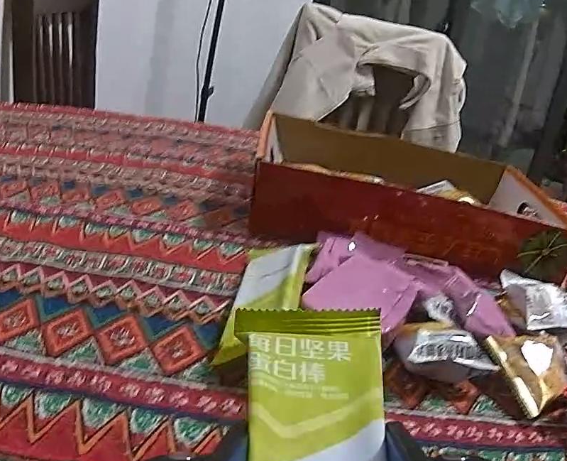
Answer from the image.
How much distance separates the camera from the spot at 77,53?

115.8 cm

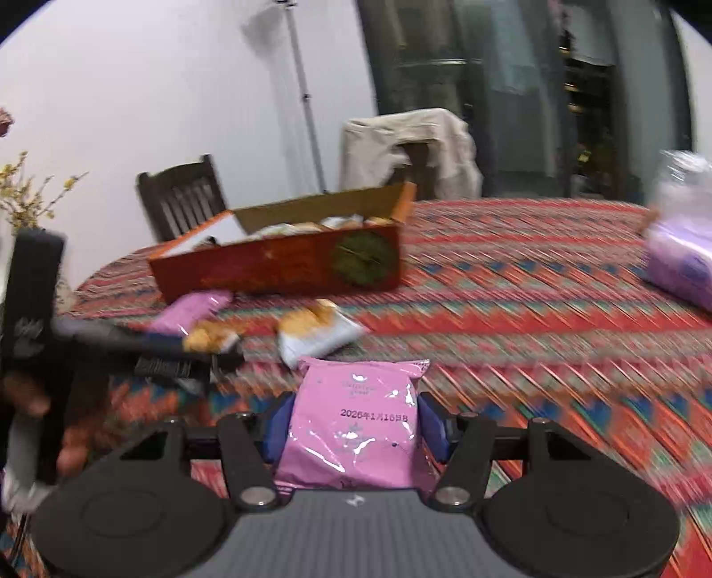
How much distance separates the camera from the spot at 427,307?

28.3 cm

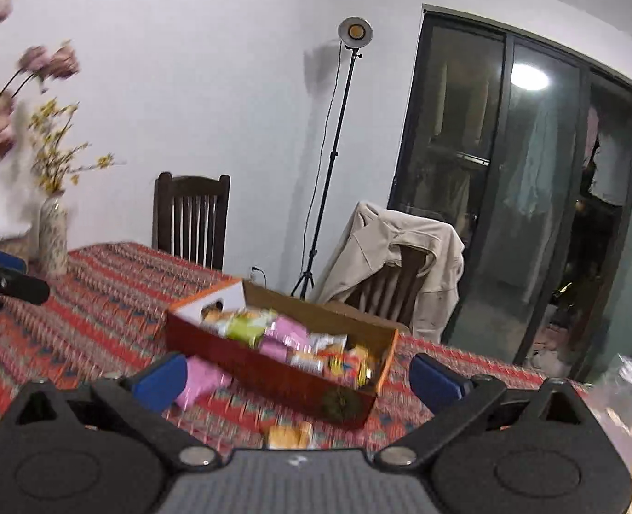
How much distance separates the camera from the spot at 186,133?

110.0 cm

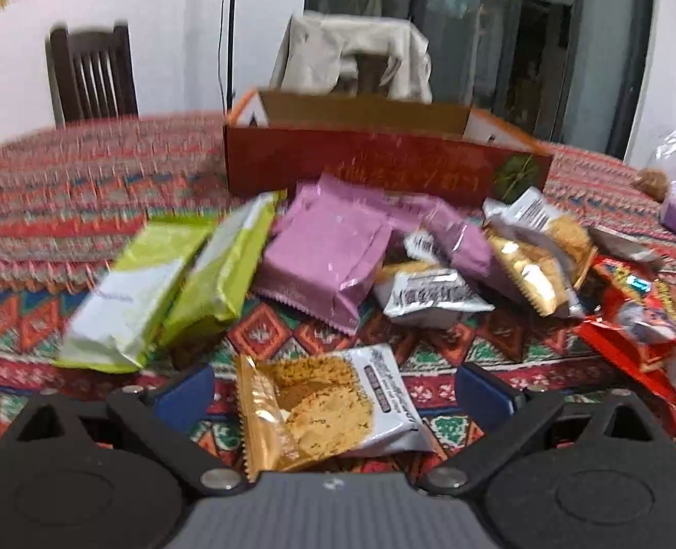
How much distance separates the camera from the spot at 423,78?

120.2 cm

